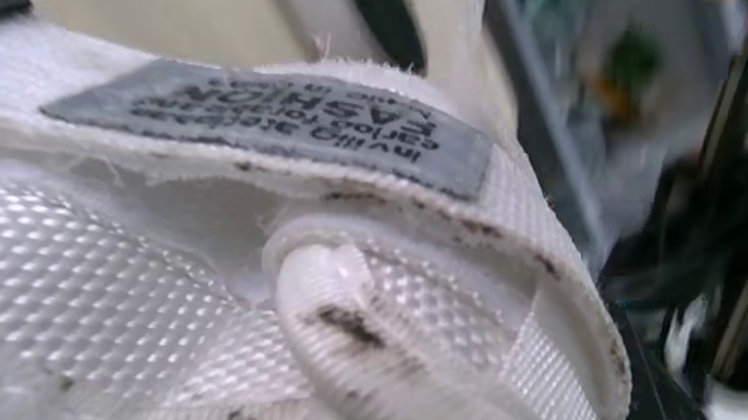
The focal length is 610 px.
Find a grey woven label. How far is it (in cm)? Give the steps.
Pixel: (276, 114)
Endpoints: (107, 82), (488, 158)
Size in pixels = sqrt((488 - 107)^2 + (158 - 82)^2) = 389 px
Real size: about 3.9 cm
Distance = focal length * real size / size in pixels = 610 * 3.9 / 389 = 6.1 cm
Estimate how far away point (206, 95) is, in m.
0.060
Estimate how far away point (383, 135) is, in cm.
5.8
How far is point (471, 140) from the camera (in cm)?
6.5
